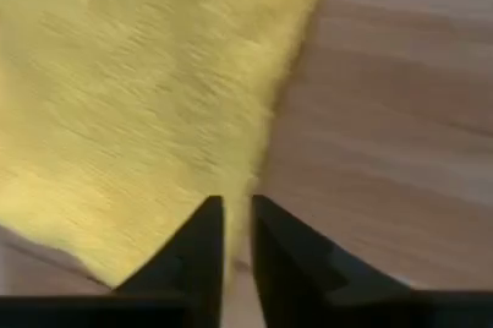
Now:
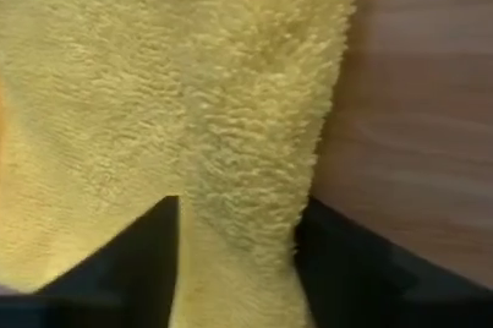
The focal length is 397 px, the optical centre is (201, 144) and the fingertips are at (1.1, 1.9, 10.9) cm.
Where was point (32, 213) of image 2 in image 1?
out of view
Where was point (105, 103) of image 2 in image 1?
[94, 45]
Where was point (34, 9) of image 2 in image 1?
out of view
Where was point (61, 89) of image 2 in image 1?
[51, 27]
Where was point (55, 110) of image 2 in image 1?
[39, 44]
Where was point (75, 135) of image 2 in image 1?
[55, 69]
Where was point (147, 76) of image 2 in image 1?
[142, 28]
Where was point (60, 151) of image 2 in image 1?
[35, 82]
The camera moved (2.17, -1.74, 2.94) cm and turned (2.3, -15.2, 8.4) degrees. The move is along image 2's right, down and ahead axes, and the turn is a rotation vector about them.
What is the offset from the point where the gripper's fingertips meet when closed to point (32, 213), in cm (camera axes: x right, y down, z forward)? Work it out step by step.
In image 1: out of view, so can't triangulate
Depth by eye ≈ 16.3 cm
Right of the camera = (x - centre x) * depth / focal length = (32 - 201) * 16.3 / 397 = -6.9 cm
Down from the camera = (y - centre y) * depth / focal length = (213 - 144) * 16.3 / 397 = 2.8 cm
Offset = (right, down, depth) - fingertips = (-6.9, 2.8, 16.3) - (1.1, 1.9, 10.9) = (-8.0, 0.9, 5.4) cm
Would the fingertips close on that exact spot? no
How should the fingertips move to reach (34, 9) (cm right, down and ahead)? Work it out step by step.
In image 1: out of view, so can't triangulate
Depth by eye ≈ 13.6 cm
Right of the camera = (x - centre x) * depth / focal length = (34 - 201) * 13.6 / 397 = -5.7 cm
Down from the camera = (y - centre y) * depth / focal length = (9 - 144) * 13.6 / 397 = -4.6 cm
Offset = (right, down, depth) - fingertips = (-5.7, -4.6, 13.6) - (1.1, 1.9, 10.9) = (-6.8, -6.5, 2.7) cm
Would the fingertips close on that exact spot? no
